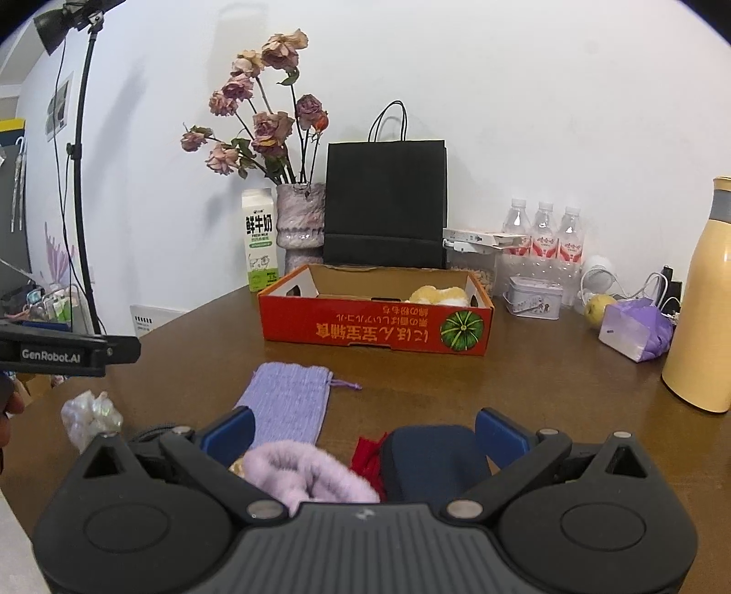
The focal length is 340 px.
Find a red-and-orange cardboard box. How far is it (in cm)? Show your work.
Pixel: (320, 304)
Endpoints: (259, 300), (492, 314)
Span in the image = √((492 - 259)² + (314 - 300)²) = 233 px
Actual span ≈ 31.9 cm
Depth = focal length · actual span / span in the image = 340 · 31.9 / 233 = 46.5 cm
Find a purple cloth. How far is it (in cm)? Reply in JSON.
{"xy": [288, 396], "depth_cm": 34.7}
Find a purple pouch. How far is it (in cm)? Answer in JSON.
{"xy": [635, 328], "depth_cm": 41.5}
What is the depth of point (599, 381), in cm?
37.4
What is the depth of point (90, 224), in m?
1.132
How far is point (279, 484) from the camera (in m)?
0.175
